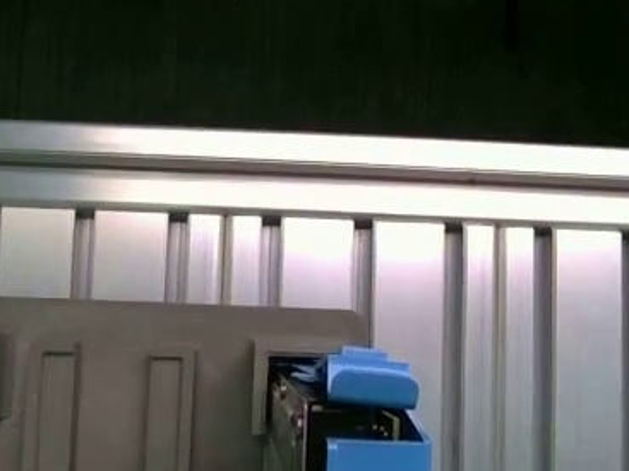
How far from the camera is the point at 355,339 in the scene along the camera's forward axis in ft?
0.905

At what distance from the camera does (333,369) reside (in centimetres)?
12.5

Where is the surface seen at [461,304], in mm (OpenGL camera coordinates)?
(63, -30, -292)

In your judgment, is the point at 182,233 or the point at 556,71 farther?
the point at 556,71

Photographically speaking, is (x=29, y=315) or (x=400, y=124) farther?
(x=400, y=124)

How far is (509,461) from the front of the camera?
0.284m

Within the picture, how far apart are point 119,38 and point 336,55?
35.3 centimetres

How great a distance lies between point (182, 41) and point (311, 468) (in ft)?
3.519

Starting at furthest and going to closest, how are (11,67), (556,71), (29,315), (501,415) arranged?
(556,71)
(11,67)
(501,415)
(29,315)

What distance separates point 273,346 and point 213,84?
908mm

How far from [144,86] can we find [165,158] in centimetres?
86.5

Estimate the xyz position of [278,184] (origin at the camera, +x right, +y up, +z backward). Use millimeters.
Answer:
(-16, 22, -292)

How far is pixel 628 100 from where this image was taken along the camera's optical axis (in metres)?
1.182

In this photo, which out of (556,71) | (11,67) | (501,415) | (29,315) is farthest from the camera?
(556,71)

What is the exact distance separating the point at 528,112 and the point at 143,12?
2.145 feet

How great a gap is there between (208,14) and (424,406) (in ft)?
3.186

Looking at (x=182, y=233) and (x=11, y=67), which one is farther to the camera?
(x=11, y=67)

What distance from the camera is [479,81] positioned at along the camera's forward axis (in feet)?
3.796

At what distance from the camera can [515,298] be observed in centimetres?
29.5

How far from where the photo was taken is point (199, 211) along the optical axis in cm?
28.8

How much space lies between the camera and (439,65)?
1153 millimetres

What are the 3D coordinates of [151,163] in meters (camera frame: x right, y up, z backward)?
(-0.069, 0.030, -0.289)

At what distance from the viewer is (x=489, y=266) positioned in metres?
0.296
